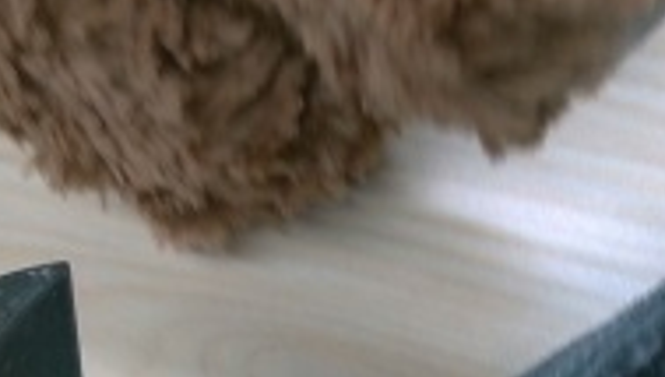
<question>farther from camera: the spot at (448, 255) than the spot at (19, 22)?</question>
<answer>Yes</answer>
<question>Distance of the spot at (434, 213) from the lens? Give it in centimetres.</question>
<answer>~20.4 centimeters</answer>
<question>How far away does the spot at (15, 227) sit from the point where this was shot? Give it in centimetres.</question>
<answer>~21.7 centimeters</answer>
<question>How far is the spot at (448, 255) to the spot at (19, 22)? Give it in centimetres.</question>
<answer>~11.3 centimeters</answer>
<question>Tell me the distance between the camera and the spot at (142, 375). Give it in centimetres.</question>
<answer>~19.1 centimeters</answer>
